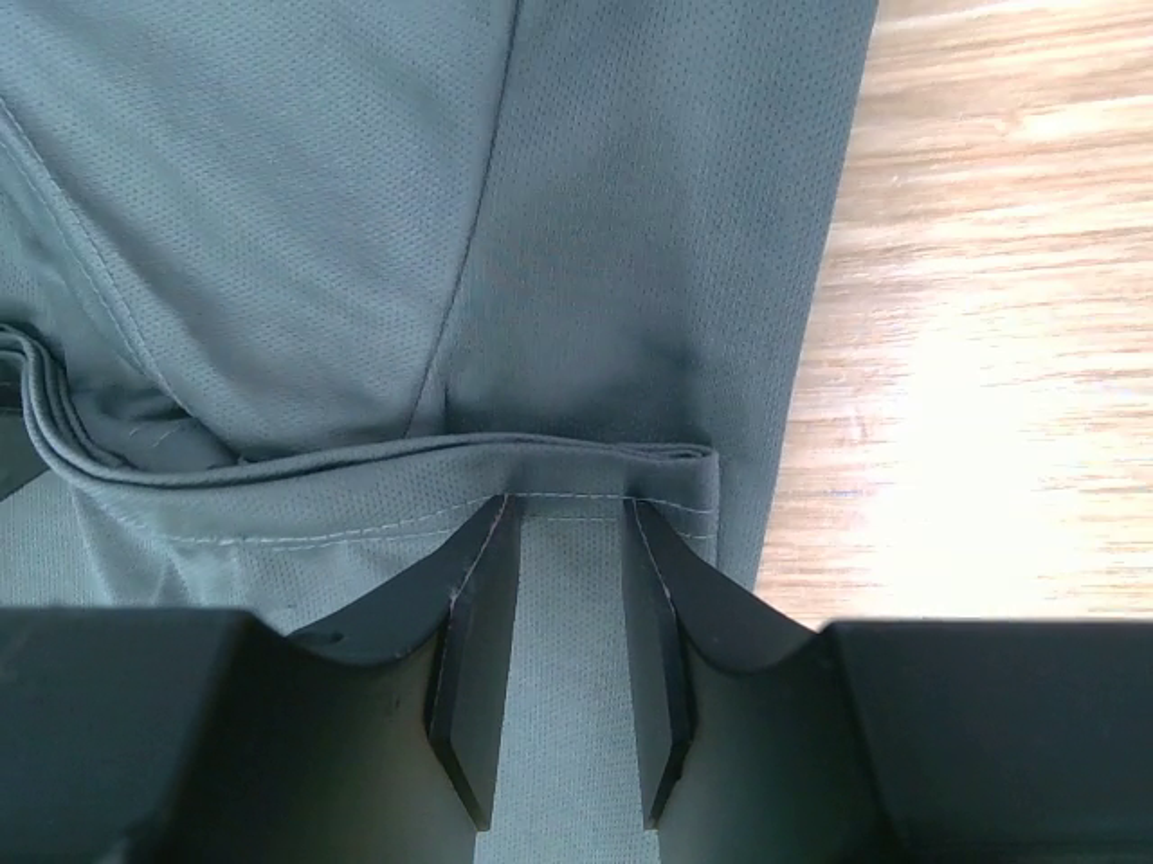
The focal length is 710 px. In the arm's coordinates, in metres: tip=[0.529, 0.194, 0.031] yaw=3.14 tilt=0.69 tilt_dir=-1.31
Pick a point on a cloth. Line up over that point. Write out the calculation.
Cloth: pixel (357, 269)
Going straight down, the gripper lands at: (569, 510)
Gap right in the image ≈ -0.044 m
Gap up in the image ≈ 0.051 m
Image right, in the arm's axes = (cos(yaw), sin(yaw)) = (cos(3.14), sin(3.14)) = (-1.000, 0.002)
Image up, in the arm's axes = (-sin(yaw), cos(yaw)) = (-0.002, -1.000)
Move = gap right · image right + gap up · image up = -0.044 · (-1.000, 0.002) + 0.051 · (-0.002, -1.000) = (0.044, -0.051) m
New position = tip + move = (0.529, 0.194) + (0.044, -0.051) = (0.573, 0.143) m
Length of the move = √(0.044² + (-0.051)²) = 0.067 m
Lined up already (within 0.02 m)? 0.067 ≥ 0.02, so no
